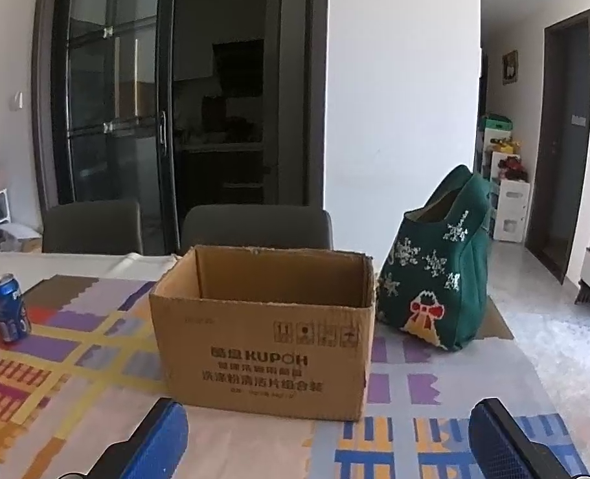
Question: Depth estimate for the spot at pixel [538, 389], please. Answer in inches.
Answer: Relative to the camera, the spot at pixel [538, 389] sits at a depth of 17.1 inches.

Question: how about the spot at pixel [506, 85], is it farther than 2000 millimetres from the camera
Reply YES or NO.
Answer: YES

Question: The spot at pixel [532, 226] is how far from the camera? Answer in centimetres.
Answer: From the lens, the spot at pixel [532, 226] is about 324.5 centimetres away.

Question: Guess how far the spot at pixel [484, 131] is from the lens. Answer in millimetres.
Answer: The estimated depth of the spot at pixel [484, 131] from the camera is 3668 millimetres.

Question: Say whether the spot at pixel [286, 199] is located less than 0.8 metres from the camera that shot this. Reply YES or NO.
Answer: NO

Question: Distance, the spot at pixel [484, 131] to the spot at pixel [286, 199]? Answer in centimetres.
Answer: The spot at pixel [484, 131] and the spot at pixel [286, 199] sit about 281.4 centimetres from each other.

